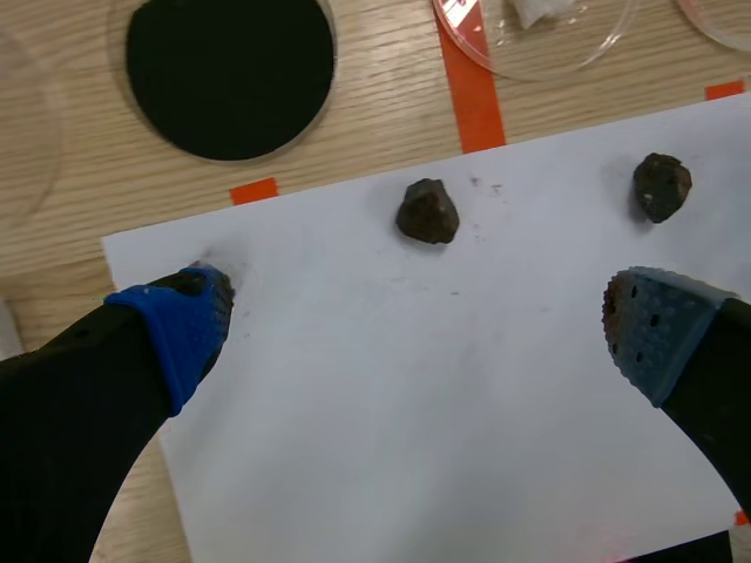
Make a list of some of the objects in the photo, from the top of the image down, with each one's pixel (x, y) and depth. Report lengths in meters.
clear petri dish: [491, 33], 0.200 m
black round disc: [221, 80], 0.190 m
orange tape strip: [715, 92], 0.211 m
orange tape strip: [475, 103], 0.202 m
clear petri dish: [29, 131], 0.189 m
brown rock: [662, 183], 0.195 m
orange tape strip: [268, 188], 0.198 m
brown rock: [427, 214], 0.186 m
white crumpled piece: [11, 346], 0.186 m
white paper sheet: [415, 365], 0.210 m

